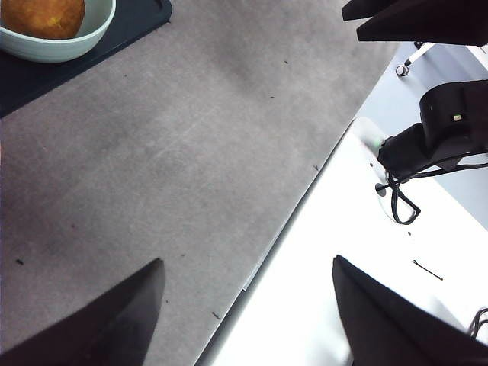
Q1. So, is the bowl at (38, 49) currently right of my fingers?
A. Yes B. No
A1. B

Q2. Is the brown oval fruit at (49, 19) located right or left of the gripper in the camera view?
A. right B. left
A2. B

